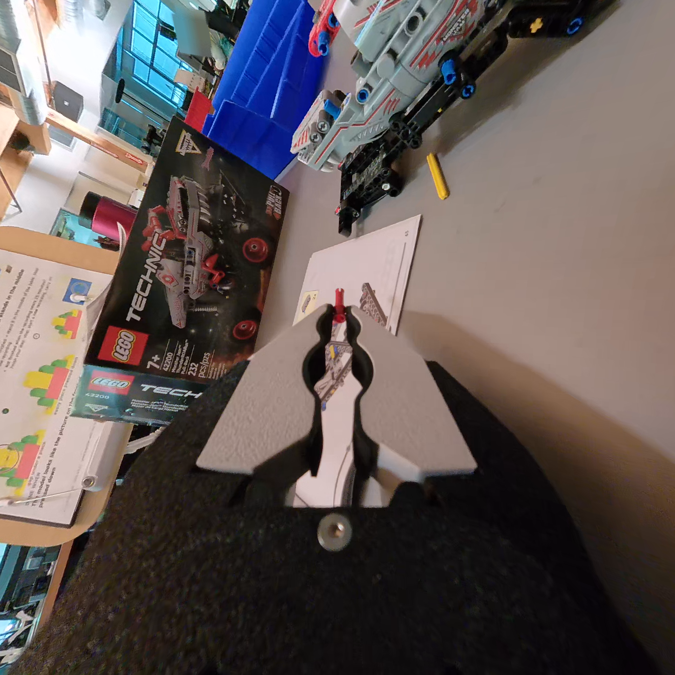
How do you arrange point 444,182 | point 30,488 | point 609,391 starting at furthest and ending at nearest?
point 30,488 > point 444,182 > point 609,391

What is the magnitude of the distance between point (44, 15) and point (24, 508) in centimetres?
844.4

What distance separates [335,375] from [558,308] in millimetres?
128

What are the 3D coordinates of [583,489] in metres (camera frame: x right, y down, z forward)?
(0.078, 0.048, 0.090)

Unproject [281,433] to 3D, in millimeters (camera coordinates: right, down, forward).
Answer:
(-14, 24, 72)

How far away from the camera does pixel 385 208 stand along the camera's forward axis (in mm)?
206

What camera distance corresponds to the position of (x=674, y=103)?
97 millimetres

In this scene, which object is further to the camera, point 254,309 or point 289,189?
point 289,189

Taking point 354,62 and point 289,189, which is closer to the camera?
point 354,62

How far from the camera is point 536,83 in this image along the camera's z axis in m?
0.140

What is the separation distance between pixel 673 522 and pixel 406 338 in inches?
4.32

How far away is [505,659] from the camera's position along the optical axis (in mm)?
38

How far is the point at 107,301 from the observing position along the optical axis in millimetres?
245

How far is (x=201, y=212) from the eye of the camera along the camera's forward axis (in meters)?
0.300

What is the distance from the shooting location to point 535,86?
140 millimetres

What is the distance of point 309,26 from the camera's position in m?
0.384

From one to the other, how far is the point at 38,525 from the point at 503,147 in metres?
0.528

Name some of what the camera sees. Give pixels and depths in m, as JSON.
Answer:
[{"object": "white paper instruction booklet", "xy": [380, 255], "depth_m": 0.196}, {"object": "small red plastic connector pin", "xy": [339, 305], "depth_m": 0.145}, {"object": "loose yellow axle rod", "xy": [438, 175], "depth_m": 0.169}]
